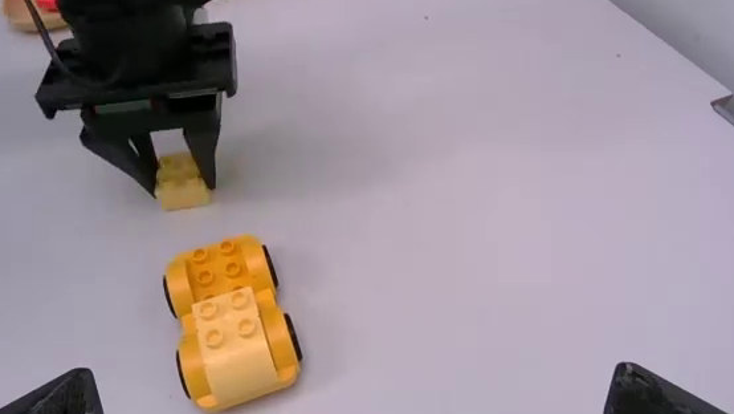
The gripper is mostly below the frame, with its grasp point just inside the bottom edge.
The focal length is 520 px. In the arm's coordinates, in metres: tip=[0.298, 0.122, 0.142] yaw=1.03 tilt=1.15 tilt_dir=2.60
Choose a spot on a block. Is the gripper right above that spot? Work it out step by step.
Block: pixel (180, 186)
Spot straight below the gripper: below the picture
Error right in the picture ~ -0.114 m
Error up in the picture ~ 0.194 m
Picture right, in the arm's axes = (cos(yaw), sin(yaw)) = (cos(1.03), sin(1.03)) = (0.515, 0.857)
Picture up, in the arm's axes = (-sin(yaw), cos(yaw)) = (-0.857, 0.515)
Move = error right * picture right + error up * picture up = -0.114 * (0.515, 0.857) + 0.194 * (-0.857, 0.515) = (-0.225, 0.002) m
Target = tip + move = (0.298, 0.122) + (-0.225, 0.002) = (0.073, 0.124) m
Distance to move = sqrt((-0.225)**2 + 0.002**2) = 0.225 m
Lined up (within 0.02 m)? 0.225 >= 0.02, so no
